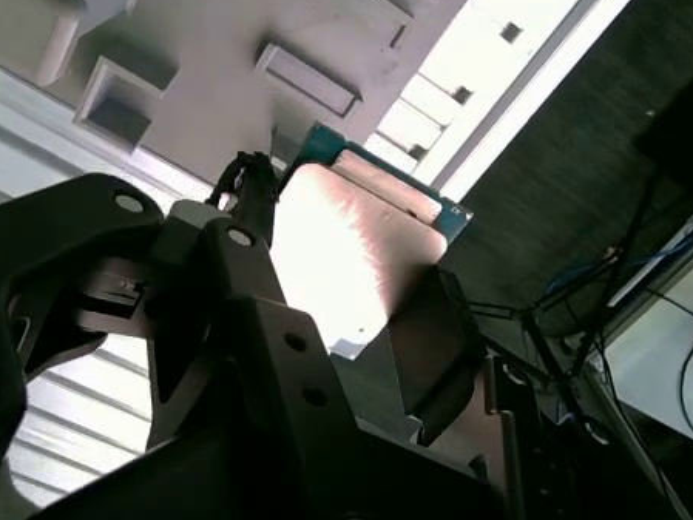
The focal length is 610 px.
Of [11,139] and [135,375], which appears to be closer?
[11,139]

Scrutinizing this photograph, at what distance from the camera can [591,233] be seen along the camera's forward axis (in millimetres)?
1377

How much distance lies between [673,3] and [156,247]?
1.282 metres

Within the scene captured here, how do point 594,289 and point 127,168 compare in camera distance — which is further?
point 594,289

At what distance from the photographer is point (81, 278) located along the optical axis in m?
0.098

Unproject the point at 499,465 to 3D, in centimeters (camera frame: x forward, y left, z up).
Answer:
(9.4, -2.3, -3.1)

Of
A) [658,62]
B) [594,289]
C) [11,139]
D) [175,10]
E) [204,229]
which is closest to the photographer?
[204,229]

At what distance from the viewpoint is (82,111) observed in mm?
290

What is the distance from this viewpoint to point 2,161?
1.135 feet

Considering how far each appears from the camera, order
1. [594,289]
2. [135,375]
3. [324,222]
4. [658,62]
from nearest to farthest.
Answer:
[324,222]
[135,375]
[658,62]
[594,289]

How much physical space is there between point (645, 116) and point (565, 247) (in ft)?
1.018

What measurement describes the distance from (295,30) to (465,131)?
0.368ft

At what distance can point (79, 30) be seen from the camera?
188 mm

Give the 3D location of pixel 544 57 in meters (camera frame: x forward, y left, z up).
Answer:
(0.340, -0.106, 0.109)

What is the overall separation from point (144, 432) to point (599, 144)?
1.104 meters

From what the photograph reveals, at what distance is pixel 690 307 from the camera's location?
1.314 m

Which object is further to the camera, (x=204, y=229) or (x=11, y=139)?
(x=11, y=139)

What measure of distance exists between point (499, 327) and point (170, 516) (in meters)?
1.373

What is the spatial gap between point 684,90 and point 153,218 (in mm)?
1349

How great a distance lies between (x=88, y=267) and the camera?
0.097 metres

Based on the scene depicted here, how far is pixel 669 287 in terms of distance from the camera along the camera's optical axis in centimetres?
128.3

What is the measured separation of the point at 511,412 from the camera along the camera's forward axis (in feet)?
0.346

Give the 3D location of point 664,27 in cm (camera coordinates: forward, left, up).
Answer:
(115.6, -57.4, 42.2)
